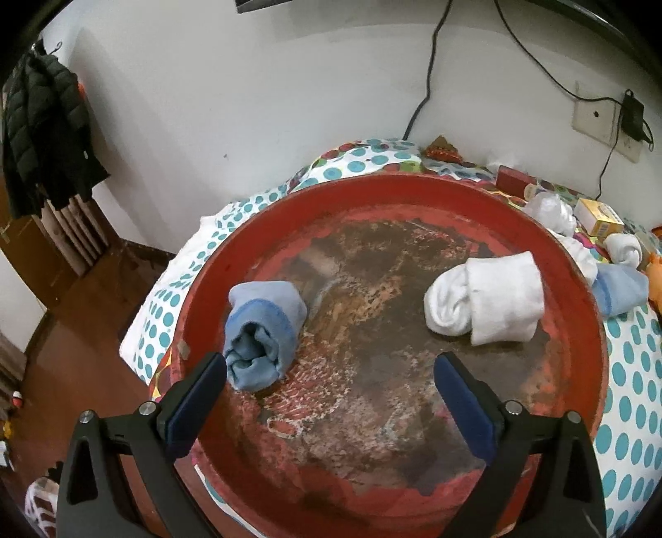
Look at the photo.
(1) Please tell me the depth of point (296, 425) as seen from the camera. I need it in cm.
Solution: Close to 14.0 cm.
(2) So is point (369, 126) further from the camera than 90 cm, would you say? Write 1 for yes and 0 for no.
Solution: 0
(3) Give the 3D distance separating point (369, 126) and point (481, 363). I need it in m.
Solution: About 0.409 m apart.
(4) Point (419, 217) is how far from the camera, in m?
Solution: Depth: 0.258 m.
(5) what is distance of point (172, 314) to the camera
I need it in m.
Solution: 0.356 m from the camera.
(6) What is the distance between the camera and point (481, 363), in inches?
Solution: Approximately 5.8 in.
